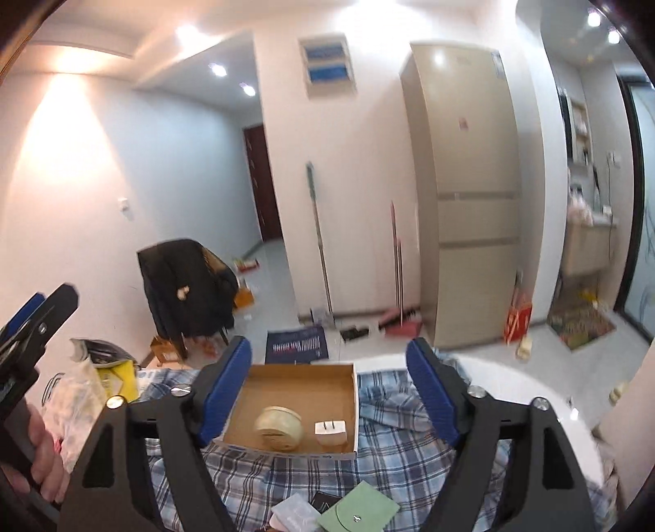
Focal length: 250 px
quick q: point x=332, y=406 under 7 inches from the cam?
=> Nope.
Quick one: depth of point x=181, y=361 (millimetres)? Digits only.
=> 1639
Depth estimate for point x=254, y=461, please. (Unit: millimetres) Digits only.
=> 306
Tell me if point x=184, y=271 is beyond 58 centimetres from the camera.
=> Yep.
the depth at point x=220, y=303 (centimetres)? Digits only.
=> 149.3
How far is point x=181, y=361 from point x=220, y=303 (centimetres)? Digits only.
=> 68.9
